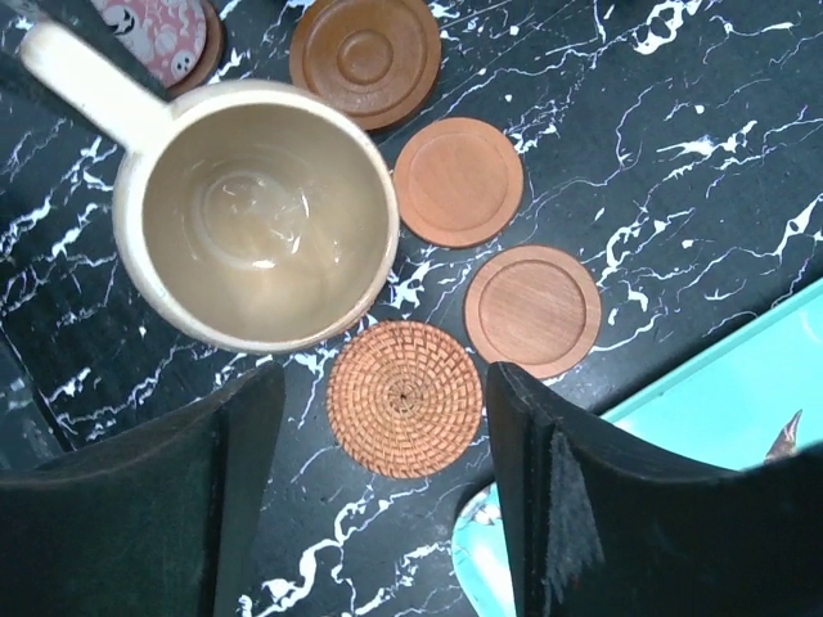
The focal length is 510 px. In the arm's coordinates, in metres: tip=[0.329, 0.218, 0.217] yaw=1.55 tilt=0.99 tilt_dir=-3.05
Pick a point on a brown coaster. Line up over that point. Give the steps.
Brown coaster: at (404, 404)
Where the gripper would land: (439, 366)
Gap right in the image ≈ -0.023 m
Gap up in the image ≈ -0.025 m
Image right, in the arm's axes = (cos(yaw), sin(yaw)) = (cos(1.55), sin(1.55)) = (0.021, 1.000)
Image up, in the arm's axes = (-sin(yaw), cos(yaw)) = (-1.000, 0.021)
Move = gap right × image right + gap up × image up = -0.023 × (0.021, 1.000) + (-0.025) × (-1.000, 0.021) = (0.025, -0.024) m
Target = tip + move = (0.329, 0.218) + (0.025, -0.024) = (0.354, 0.194) m
Distance to move = √(0.025² + (-0.024)²) = 0.035 m
Lined up before the move (within 0.02 m)? 0.035 ≥ 0.02, so no
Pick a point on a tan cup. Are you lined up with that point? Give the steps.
Tan cup: at (259, 221)
Where the gripper would land: (439, 366)
Gap right in the image ≈ -0.056 m
Gap up in the image ≈ 0.056 m
Image right, in the arm's axes = (cos(yaw), sin(yaw)) = (cos(1.55), sin(1.55)) = (0.021, 1.000)
Image up, in the arm's axes = (-sin(yaw), cos(yaw)) = (-1.000, 0.021)
Move = gap right × image right + gap up × image up = -0.056 × (0.021, 1.000) + 0.056 × (-1.000, 0.021) = (-0.057, -0.055) m
Target = tip + move = (0.329, 0.218) + (-0.057, -0.055) = (0.272, 0.163) m
Distance to move = √((-0.057)² + (-0.055)²) = 0.079 m
Lined up (within 0.02 m)? 0.079 ≥ 0.02, so no
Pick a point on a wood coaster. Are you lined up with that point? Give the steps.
Wood coaster: at (458, 172)
Where the gripper would land: (439, 366)
Gap right in the image ≈ 0.014 m
Gap up in the image ≈ 0.131 m
Image right, in the arm's axes = (cos(yaw), sin(yaw)) = (cos(1.55), sin(1.55)) = (0.021, 1.000)
Image up, in the arm's axes = (-sin(yaw), cos(yaw)) = (-1.000, 0.021)
Move = gap right × image right + gap up × image up = 0.014 × (0.021, 1.000) + 0.131 × (-1.000, 0.021) = (-0.131, 0.017) m
Target = tip + move = (0.329, 0.218) + (-0.131, 0.017) = (0.198, 0.235) m
Distance to move = √((-0.131)² + 0.017²) = 0.132 m
Lined up (within 0.02 m)? 0.132 ≥ 0.02, so no
